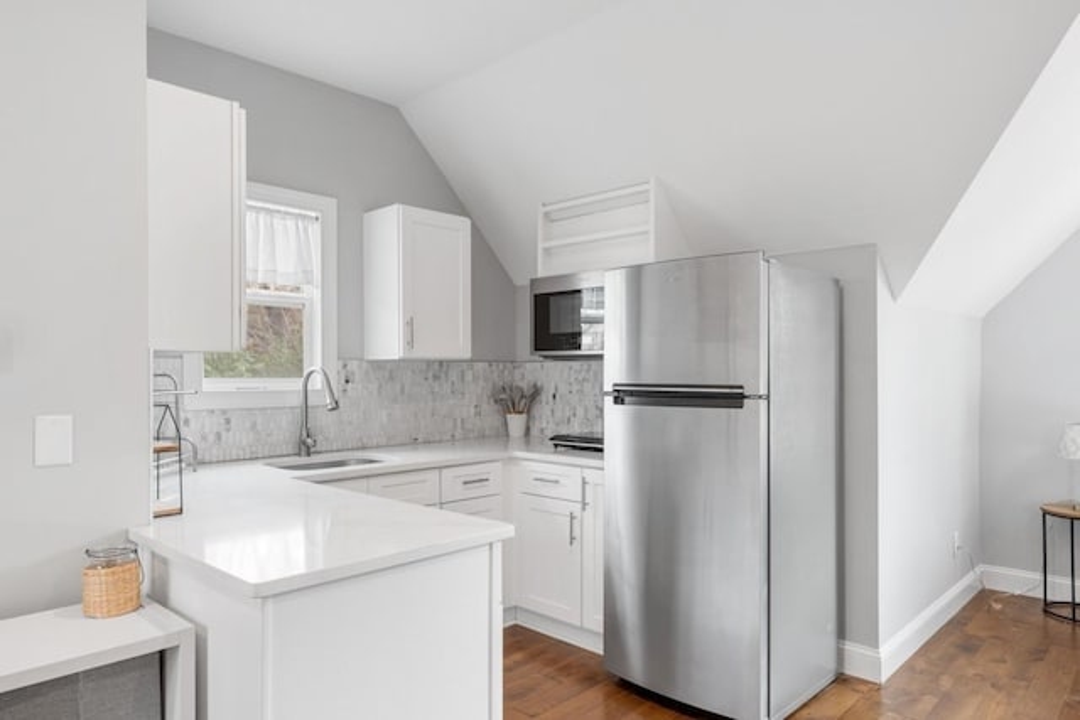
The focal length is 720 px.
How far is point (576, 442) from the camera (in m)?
3.592
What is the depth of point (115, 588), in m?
1.616
